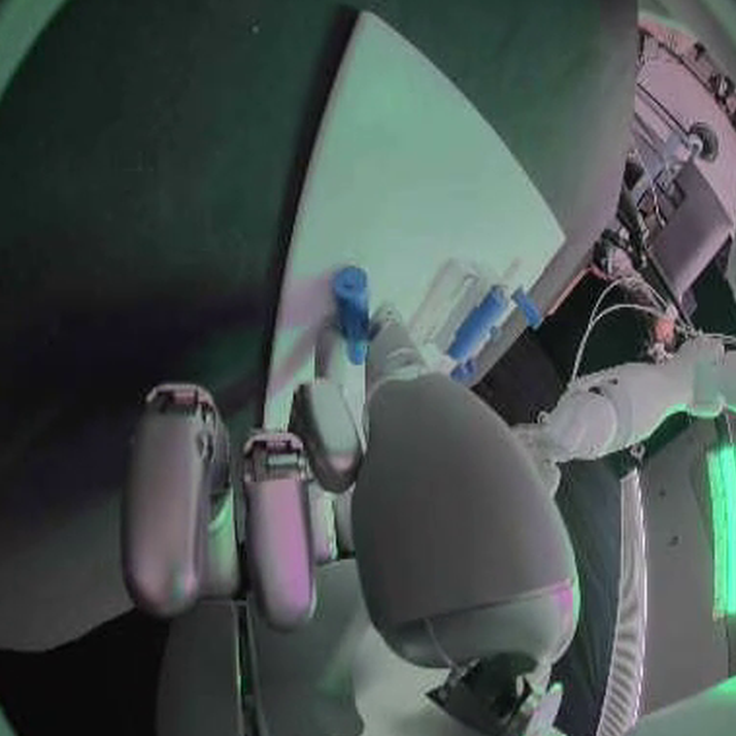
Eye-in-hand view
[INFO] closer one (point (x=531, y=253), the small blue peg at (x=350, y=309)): the small blue peg at (x=350, y=309)
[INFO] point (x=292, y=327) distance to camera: 11.6 cm
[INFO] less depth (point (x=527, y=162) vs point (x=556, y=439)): point (x=527, y=162)
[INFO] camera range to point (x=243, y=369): 11.8 cm
